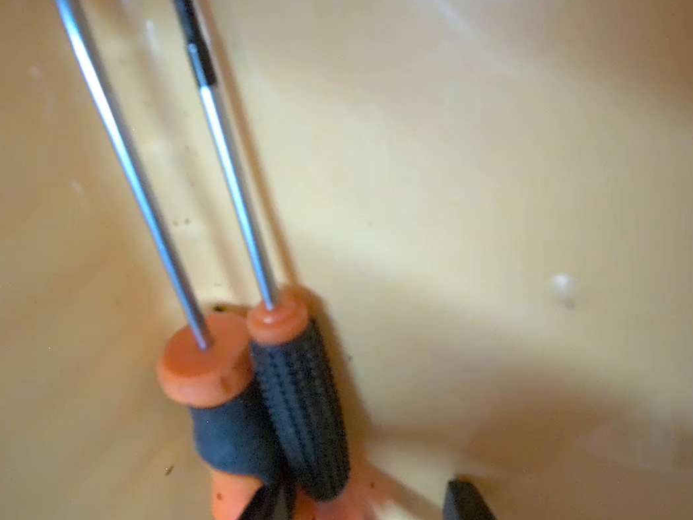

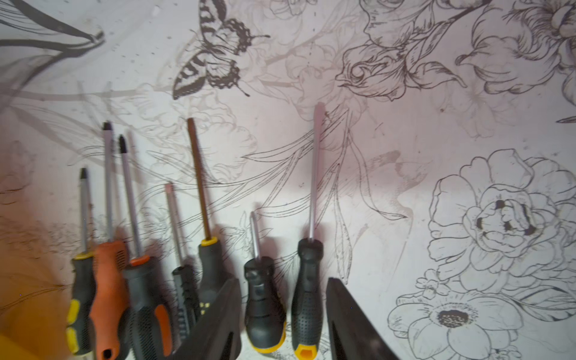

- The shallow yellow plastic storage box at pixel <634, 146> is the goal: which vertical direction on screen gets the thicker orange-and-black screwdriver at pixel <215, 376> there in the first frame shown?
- Up.
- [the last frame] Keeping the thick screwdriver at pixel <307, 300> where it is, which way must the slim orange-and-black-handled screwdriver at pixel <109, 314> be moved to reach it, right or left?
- Right.
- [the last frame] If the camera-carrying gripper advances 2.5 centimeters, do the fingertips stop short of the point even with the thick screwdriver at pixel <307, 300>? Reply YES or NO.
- YES.
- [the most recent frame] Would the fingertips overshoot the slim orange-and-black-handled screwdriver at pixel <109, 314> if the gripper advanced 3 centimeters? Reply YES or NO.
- NO.
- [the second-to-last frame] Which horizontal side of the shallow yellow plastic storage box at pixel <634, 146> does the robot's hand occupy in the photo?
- Left.
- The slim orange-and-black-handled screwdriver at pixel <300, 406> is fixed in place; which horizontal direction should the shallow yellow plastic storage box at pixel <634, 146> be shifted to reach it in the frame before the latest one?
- Left.
